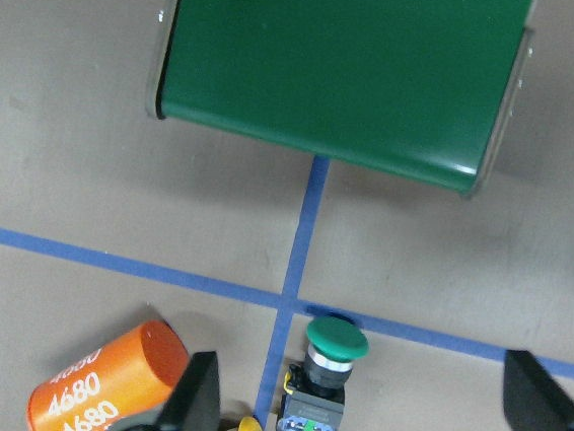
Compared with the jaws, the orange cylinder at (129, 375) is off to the left.
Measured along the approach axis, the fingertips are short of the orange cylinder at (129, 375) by 9.1 cm.
